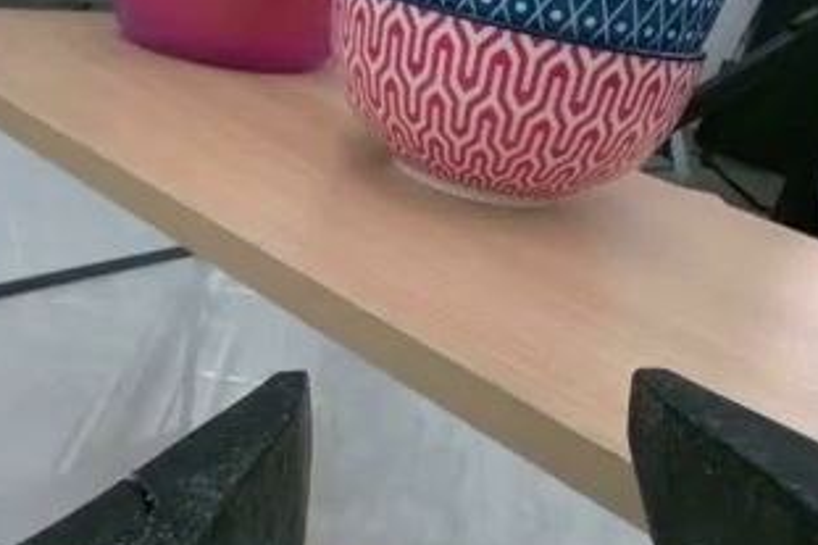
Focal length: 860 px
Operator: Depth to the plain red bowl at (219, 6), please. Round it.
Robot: 34cm
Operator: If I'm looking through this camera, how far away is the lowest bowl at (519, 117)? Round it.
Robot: 23cm
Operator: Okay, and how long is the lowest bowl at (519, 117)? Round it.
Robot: 9cm
